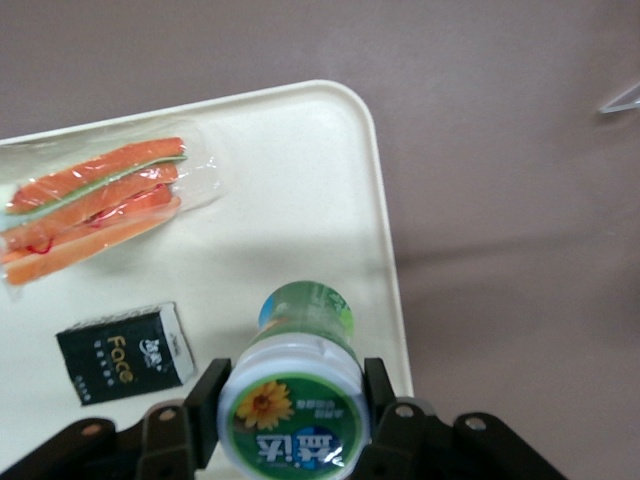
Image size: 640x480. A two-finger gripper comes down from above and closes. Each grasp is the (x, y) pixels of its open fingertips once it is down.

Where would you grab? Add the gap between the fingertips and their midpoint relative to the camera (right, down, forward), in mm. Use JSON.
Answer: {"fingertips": [[119, 296], [152, 394]], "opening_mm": 76, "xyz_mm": [-133, 75, 270]}

